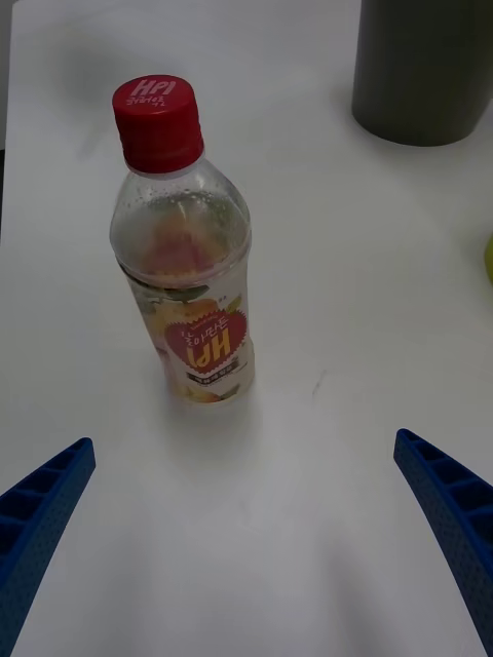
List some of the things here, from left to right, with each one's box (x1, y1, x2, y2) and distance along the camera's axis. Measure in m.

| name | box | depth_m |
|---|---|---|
| plastic bottle | [110, 75, 254, 402] | 0.165 |
| dark gray cup | [352, 0, 493, 146] | 0.402 |

